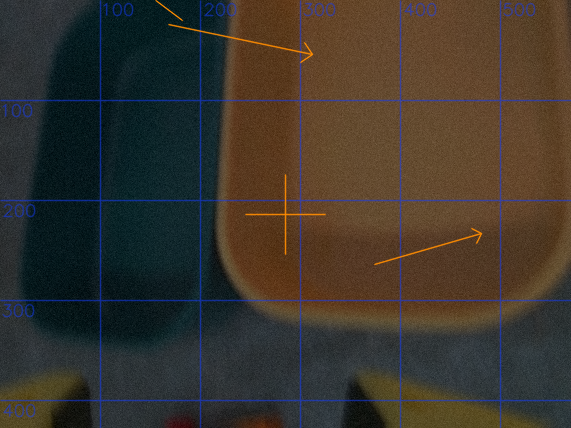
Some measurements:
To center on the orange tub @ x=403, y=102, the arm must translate right.
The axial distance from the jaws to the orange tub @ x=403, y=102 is 23 cm.
